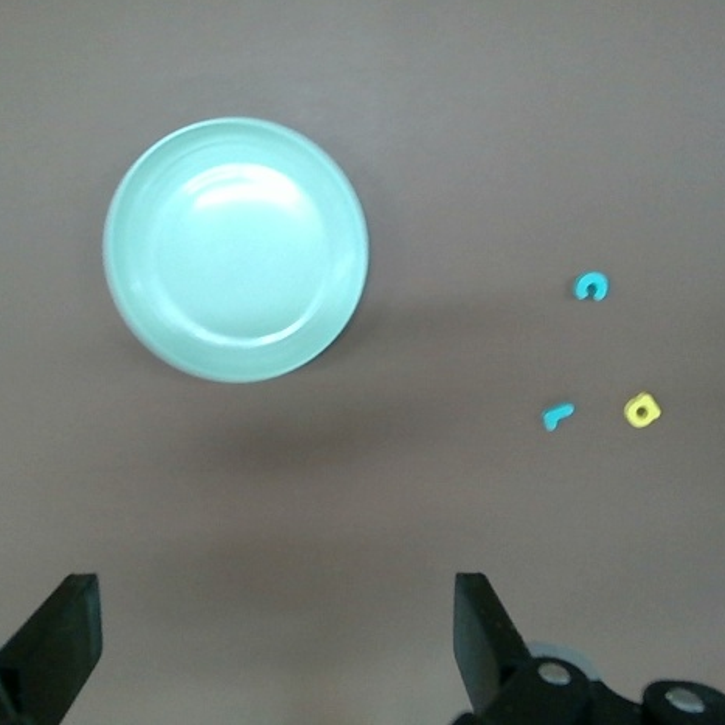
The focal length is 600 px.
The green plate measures 19.8 cm across.
